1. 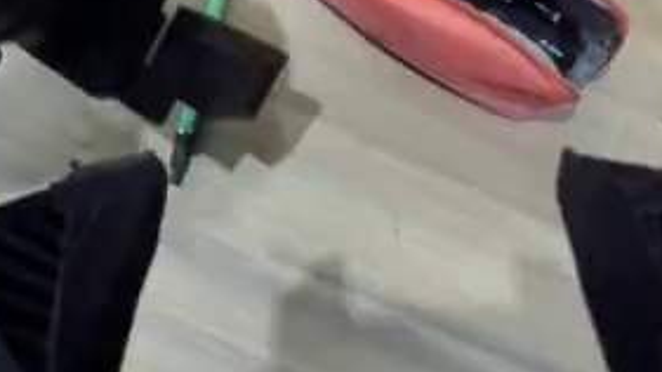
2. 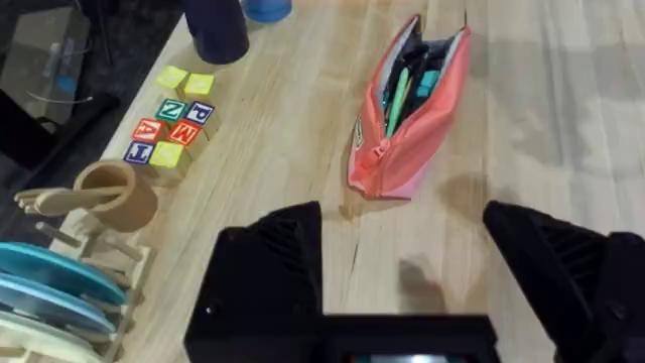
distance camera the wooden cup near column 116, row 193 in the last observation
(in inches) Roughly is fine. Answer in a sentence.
From the lens, the wooden cup near column 116, row 193 in the last observation is about 14 inches away.
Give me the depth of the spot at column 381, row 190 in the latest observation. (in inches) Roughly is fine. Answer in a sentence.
Looking through the camera, the spot at column 381, row 190 in the latest observation is about 15 inches away.
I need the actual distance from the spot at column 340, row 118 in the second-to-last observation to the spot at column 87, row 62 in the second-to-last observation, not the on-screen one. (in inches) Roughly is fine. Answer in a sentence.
From the spot at column 340, row 118 in the second-to-last observation to the spot at column 87, row 62 in the second-to-last observation it is 8 inches.
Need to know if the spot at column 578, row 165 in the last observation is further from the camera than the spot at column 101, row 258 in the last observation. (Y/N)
Y.
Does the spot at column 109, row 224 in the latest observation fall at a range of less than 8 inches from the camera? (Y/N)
N.
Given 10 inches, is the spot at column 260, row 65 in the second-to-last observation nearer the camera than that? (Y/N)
N.
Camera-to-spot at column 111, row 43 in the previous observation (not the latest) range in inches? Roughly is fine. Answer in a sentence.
The camera is separated from the spot at column 111, row 43 in the previous observation (not the latest) by 15 inches.
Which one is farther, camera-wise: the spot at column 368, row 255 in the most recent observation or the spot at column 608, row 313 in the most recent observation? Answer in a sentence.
Seen from the camera, of the spot at column 368, row 255 in the most recent observation and the spot at column 608, row 313 in the most recent observation the further one is the spot at column 368, row 255 in the most recent observation.
